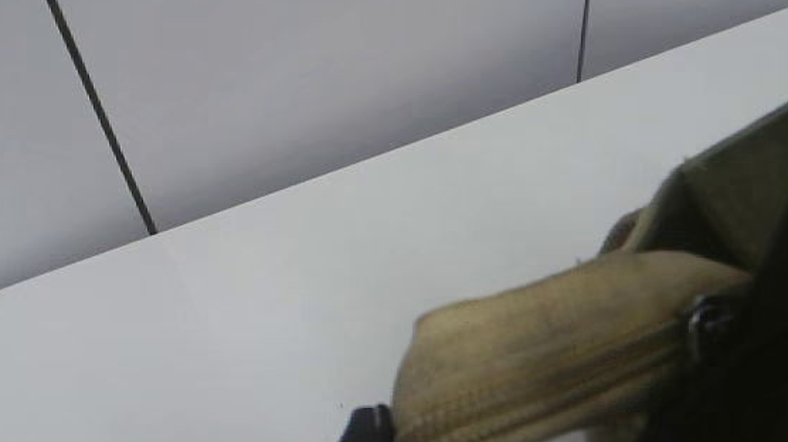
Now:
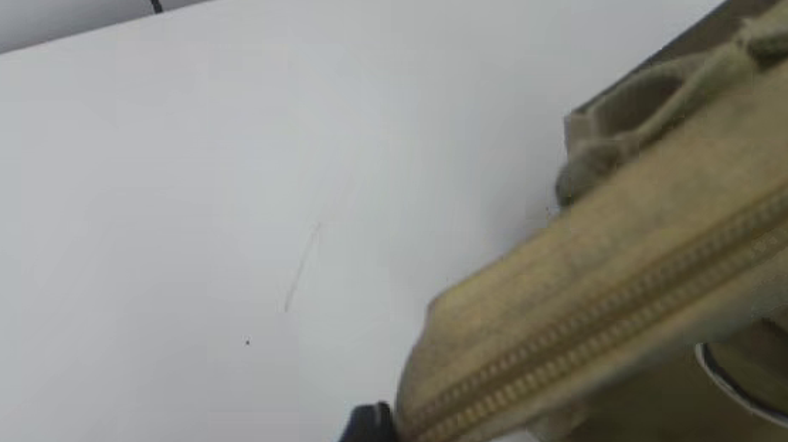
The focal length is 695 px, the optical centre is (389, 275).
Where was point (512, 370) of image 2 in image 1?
moved
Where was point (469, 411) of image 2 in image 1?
moved
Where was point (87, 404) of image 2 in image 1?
out of view
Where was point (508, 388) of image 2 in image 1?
moved
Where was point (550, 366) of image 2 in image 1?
moved
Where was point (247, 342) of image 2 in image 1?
out of view
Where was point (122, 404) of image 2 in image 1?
out of view
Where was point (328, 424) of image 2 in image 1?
out of view
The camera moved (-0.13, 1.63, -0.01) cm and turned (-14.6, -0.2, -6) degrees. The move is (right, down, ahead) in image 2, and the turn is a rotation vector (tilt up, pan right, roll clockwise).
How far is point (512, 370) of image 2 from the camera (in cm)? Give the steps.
Same point in image 1: it moved, so can't triangulate
Estimated depth ≈ 9.4 cm
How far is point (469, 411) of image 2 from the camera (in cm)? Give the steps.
Same point in image 1: it moved, so can't triangulate
Estimated depth ≈ 9.7 cm
